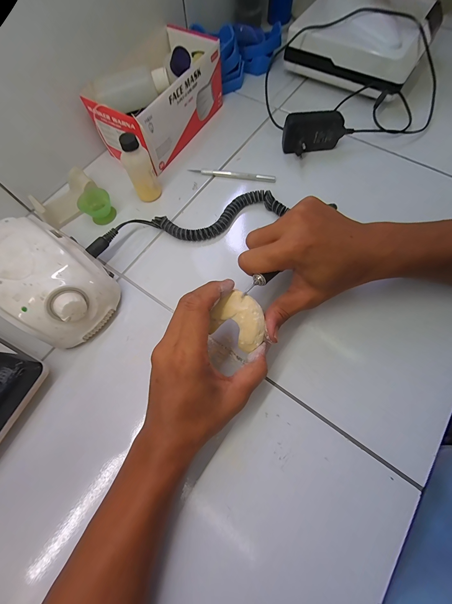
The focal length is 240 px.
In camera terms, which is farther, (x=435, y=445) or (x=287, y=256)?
(x=435, y=445)

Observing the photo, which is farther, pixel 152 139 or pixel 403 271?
pixel 152 139

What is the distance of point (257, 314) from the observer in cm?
23.1

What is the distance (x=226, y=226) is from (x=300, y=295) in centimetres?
15.5

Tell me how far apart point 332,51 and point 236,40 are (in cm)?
16.9

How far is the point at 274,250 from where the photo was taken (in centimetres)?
21.7

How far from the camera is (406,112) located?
1.282ft

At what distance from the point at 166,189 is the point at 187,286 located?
0.539 ft

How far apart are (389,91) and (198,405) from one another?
0.549 m

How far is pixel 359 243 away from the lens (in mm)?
226

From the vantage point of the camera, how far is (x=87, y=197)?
0.340 meters

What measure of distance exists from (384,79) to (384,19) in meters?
0.083

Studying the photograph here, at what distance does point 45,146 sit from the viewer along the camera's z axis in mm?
382

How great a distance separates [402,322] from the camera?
10.98 inches

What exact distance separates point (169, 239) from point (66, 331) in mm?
170

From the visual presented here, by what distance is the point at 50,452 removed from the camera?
10.26 inches

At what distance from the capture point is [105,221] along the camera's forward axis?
0.352 metres

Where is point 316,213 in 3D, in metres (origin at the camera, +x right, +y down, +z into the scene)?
(0.086, -0.083, 0.227)

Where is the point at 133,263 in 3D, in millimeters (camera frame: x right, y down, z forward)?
(-128, -53, 330)

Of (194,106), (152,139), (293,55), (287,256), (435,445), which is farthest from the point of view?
(293,55)

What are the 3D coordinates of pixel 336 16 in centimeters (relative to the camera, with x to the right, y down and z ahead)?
(20.3, -52.2, 43.9)

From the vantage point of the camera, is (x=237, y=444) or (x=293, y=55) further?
(x=293, y=55)

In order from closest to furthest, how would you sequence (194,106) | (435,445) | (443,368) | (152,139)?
(435,445), (443,368), (152,139), (194,106)
